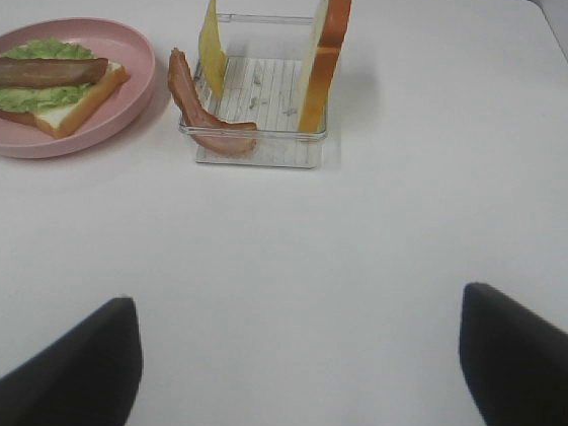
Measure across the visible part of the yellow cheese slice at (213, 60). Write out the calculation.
Real size ≈ 8.6 cm
Endpoints: (206, 12), (219, 98)
Apparent size = √((219 − 206)² + (98 − 12)²) = 87 px
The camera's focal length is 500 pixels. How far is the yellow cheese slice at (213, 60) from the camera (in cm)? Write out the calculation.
Depth = focal length × real size ÷ apparent size = 500 × 8.6 ÷ 87 = 49.4 cm
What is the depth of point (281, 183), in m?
0.47
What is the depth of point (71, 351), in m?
0.09
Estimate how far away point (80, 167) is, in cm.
48.0
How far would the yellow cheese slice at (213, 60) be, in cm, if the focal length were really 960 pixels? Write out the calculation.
Depth = focal length × real size ÷ apparent size = 960 × 8.6 ÷ 87 = 94.9 cm
